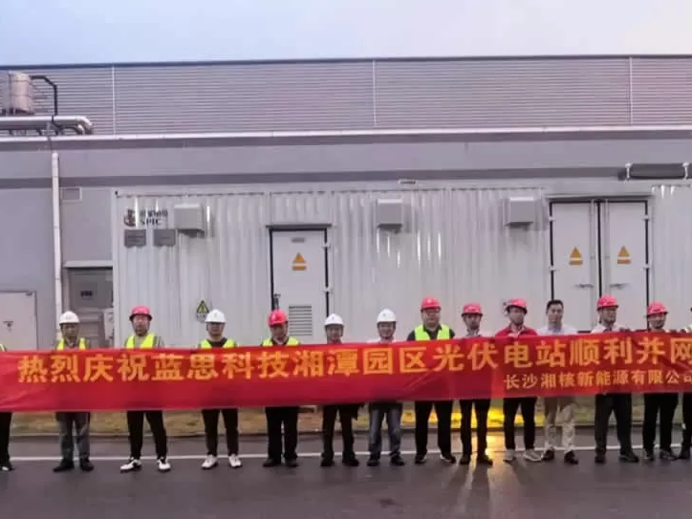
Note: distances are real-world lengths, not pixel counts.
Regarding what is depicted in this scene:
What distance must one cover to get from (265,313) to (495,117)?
10668 millimetres

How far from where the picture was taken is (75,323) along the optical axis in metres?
6.97

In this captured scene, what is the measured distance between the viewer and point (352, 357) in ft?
22.4

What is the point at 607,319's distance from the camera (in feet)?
22.9

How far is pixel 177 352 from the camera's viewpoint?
6885 millimetres

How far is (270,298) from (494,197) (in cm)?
383

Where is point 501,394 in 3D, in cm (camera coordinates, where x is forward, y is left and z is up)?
(678, -164, -143)

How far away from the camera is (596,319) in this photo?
10.1 metres

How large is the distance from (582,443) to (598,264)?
341cm

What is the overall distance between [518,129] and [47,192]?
10.6 metres

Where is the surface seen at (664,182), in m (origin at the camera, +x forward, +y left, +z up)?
(10.00, -4.97, 1.21)

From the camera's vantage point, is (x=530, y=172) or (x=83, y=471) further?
(x=530, y=172)

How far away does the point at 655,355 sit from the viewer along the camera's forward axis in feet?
22.5

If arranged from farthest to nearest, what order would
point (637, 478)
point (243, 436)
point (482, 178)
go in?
1. point (482, 178)
2. point (243, 436)
3. point (637, 478)

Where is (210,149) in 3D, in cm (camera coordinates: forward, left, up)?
(1409, 298, 242)

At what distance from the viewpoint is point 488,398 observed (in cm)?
677

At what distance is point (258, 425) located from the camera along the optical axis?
8.61 metres

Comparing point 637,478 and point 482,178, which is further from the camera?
point 482,178

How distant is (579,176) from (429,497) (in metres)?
10.4

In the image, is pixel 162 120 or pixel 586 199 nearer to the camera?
pixel 586 199

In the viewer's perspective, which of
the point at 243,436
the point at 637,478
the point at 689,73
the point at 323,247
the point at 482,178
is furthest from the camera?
the point at 689,73

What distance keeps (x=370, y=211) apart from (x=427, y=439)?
3819 millimetres

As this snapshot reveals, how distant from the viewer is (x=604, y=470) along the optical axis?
6.36 m
